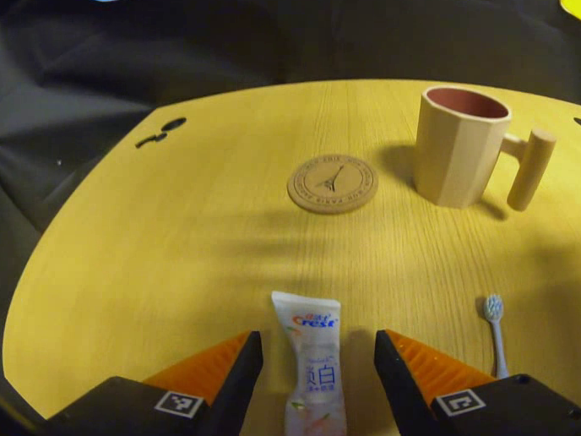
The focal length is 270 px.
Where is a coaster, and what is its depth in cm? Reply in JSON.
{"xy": [335, 179], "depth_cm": 27.3}
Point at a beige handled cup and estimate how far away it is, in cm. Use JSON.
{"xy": [463, 139], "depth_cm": 17.8}
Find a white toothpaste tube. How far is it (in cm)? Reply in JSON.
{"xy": [320, 318], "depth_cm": 16.6}
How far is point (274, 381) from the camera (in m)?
0.148
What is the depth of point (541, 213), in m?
0.215
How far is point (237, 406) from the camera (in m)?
0.085
